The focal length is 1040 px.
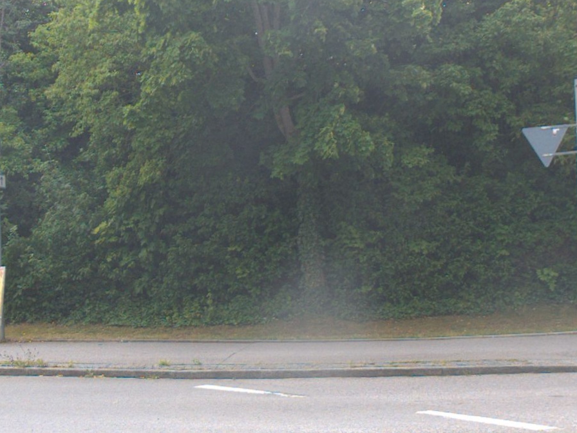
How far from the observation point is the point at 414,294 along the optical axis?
18.3 m

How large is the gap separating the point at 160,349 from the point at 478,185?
21.8ft

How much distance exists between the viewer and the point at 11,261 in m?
18.8

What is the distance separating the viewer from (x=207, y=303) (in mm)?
18284

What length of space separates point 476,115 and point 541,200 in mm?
1867

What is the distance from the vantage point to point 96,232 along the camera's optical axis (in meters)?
18.4

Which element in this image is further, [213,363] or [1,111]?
[1,111]

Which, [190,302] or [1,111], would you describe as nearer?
[190,302]

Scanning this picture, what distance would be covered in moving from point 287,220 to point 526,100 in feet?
15.8

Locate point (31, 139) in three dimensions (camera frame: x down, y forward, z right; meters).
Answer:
(-1.49, 20.73, -5.18)

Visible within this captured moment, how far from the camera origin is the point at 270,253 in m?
18.1

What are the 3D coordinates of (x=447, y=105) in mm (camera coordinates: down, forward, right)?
(-1906, 19116, 2860)

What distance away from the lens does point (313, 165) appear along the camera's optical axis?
16.9 m

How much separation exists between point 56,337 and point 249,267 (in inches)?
137

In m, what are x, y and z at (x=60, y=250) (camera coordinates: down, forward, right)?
(0.59, 18.64, -4.15)

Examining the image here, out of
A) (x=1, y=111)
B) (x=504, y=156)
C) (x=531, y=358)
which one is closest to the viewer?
(x=531, y=358)

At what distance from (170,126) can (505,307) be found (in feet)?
21.5

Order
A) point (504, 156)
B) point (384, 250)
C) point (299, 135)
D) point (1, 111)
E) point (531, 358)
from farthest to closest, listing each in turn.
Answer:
point (1, 111) → point (504, 156) → point (384, 250) → point (299, 135) → point (531, 358)

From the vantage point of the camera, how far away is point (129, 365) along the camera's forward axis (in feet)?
44.4

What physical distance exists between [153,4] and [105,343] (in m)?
5.03

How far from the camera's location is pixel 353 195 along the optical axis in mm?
17845

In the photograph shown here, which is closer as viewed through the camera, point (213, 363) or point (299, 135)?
point (213, 363)

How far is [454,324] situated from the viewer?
56.8 feet
